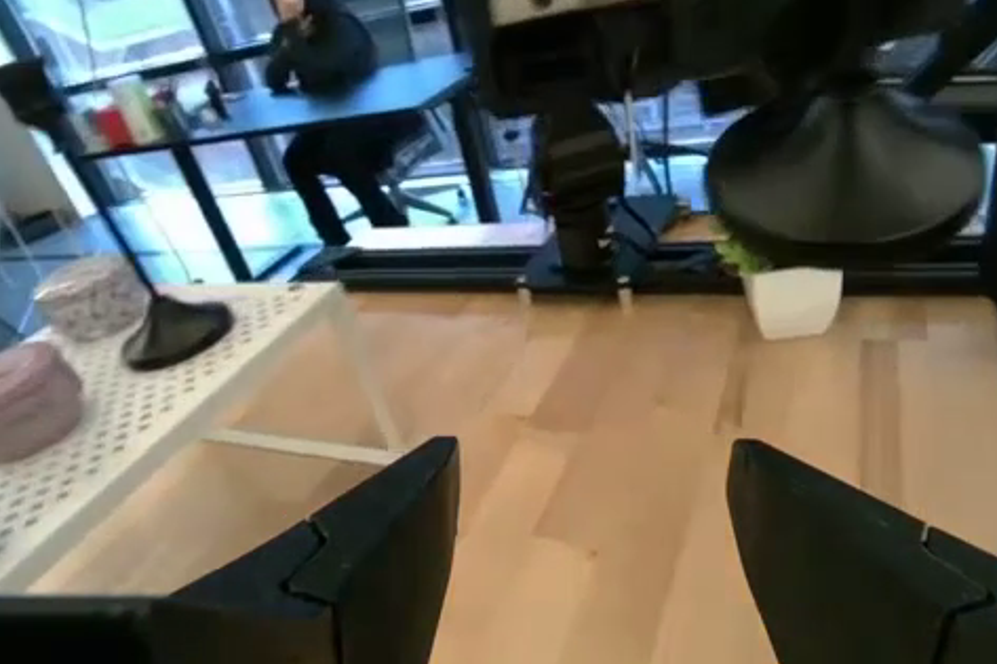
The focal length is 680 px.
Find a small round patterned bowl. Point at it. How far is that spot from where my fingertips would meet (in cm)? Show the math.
Where the fingertips would meet: pixel (592, 468), depth: about 11.0 cm
Small round patterned bowl: pixel (89, 296), depth: about 45.1 cm
Ahead = object depth - fingertip depth = 45.1 - 11.0 = 34.1 cm
Right of the fingertips: about -30.3 cm
Down from the fingertips: about -5.4 cm
Distance = sqrt(ahead^2 + right^2 + down^2) = sqrt(34.1^2 + (-30.3)^2 + (-5.4)^2) = 45.9 cm
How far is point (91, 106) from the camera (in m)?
2.570
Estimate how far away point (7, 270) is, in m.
4.277
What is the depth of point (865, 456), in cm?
44.3
